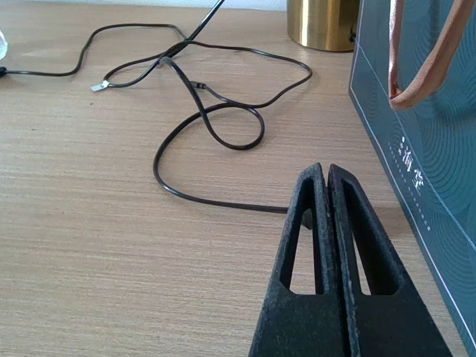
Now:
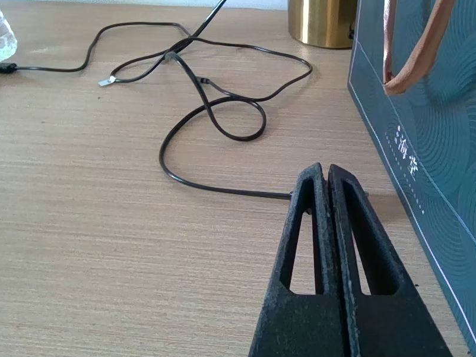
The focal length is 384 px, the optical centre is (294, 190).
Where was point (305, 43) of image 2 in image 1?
[304, 45]
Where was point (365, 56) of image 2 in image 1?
[368, 61]
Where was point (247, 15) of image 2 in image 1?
[244, 17]
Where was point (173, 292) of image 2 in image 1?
[166, 313]
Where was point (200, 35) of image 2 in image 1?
[197, 38]
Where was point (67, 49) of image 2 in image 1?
[59, 51]
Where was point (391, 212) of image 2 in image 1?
[394, 226]
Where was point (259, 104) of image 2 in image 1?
[256, 111]
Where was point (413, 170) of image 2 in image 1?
[418, 184]
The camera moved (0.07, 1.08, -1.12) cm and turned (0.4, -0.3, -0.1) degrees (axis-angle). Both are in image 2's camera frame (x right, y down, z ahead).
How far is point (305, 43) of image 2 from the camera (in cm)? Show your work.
In image 1: (304, 45)
Lens distortion: small
Without the rotation = (304, 45) rotated by (-0.4, 0.3, 0.1) degrees = (306, 48)
Shift in y = 48 - 43 = 5 px, too small to triangulate
Estimated depth ≈ 46.0 cm
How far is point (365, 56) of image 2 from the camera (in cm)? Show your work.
In image 1: (368, 61)
Lens distortion: small
Without the rotation = (368, 61) rotated by (-0.4, 0.3, 0.1) degrees = (370, 64)
Shift in y = 64 - 56 = 8 px, too small to triangulate
Estimated depth ≈ 31.0 cm
